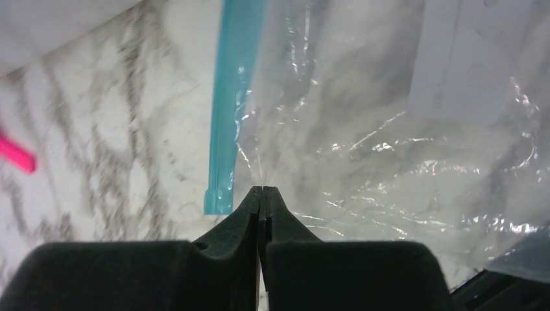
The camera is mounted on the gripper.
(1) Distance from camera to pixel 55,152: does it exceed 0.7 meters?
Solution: No.
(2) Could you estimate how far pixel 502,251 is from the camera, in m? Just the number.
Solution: 0.197
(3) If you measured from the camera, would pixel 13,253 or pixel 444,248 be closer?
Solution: pixel 444,248
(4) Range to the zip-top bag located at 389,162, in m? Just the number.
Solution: 0.200
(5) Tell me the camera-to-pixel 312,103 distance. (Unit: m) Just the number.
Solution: 0.202
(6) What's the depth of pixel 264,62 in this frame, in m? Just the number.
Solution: 0.201
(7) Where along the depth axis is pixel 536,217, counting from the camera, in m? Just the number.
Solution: 0.182
